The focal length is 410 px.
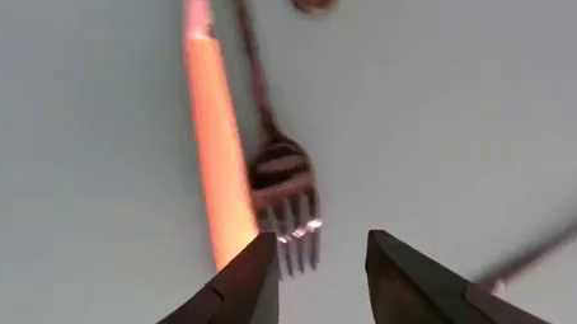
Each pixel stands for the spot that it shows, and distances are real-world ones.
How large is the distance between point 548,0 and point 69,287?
25.0 centimetres

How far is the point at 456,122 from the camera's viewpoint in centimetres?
20.1

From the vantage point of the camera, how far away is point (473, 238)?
0.220 m

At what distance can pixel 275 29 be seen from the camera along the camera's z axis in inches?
6.61

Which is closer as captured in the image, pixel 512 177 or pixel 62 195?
pixel 62 195

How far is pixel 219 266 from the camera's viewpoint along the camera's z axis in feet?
0.576

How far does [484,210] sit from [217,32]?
0.160 metres

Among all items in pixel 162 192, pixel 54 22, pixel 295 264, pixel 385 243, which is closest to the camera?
pixel 385 243

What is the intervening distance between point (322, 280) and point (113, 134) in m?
0.116

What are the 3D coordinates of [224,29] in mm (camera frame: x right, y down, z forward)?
(-25, -50, 161)

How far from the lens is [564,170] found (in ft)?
0.740

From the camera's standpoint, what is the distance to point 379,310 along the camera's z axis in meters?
0.091

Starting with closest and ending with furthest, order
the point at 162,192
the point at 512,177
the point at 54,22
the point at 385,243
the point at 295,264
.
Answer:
the point at 385,243 < the point at 54,22 < the point at 162,192 < the point at 295,264 < the point at 512,177

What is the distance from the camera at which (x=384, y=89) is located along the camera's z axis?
0.186 m

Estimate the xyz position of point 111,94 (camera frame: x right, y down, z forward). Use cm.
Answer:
(-6.7, -2.6, 15.7)

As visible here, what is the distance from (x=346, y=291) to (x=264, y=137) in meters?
0.090

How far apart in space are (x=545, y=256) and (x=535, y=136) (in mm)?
73

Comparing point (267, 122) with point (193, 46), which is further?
point (267, 122)

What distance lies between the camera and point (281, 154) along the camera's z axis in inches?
6.83

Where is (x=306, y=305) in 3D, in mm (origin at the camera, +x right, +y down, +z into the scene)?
(9, 71, 201)

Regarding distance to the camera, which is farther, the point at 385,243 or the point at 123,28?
the point at 123,28

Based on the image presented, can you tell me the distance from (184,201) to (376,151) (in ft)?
0.292

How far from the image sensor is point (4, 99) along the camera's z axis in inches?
5.79
